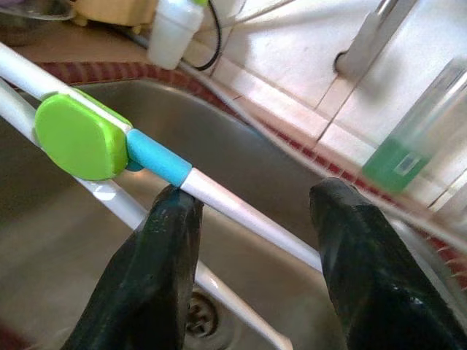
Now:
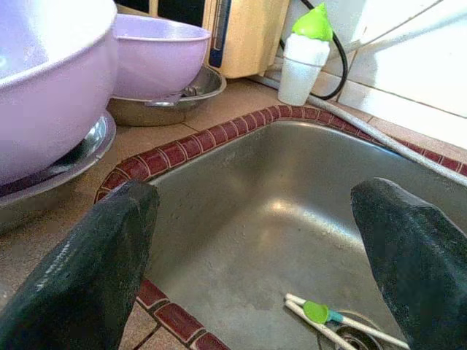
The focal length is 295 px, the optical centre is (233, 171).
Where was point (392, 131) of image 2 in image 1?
[254, 111]
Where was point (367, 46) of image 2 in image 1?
[242, 25]
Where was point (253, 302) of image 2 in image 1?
[91, 274]
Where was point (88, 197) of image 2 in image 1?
out of view
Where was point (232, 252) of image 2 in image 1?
[73, 220]
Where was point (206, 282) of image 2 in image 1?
[31, 253]
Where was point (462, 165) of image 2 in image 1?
[304, 147]
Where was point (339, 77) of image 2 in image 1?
[213, 51]
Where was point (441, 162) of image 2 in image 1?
[289, 141]
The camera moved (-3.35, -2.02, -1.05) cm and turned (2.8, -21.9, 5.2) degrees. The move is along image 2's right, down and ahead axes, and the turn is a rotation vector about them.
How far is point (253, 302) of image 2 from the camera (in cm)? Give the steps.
Same point in image 1: (91, 274)
Lens distortion: small
Without the rotation = (91, 274) rotated by (-2.8, 21.9, -5.2) degrees = (221, 287)
Shift in x = 221 - 253 = -32 px
Pixels from centre = 221 - 233 = -12 px
Depth = (focal length * move right - pixels from centre * move ahead) / shift = (295 * (-3.35) - (-12) * (-1.05)) / (-32) = (-988.25 - 12.6) / (-32) = -1000.85 / (-32) = 31.3 cm
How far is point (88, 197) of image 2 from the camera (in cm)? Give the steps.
Same point in image 1: out of view, so can't triangulate
Depth ≈ 16.0 cm
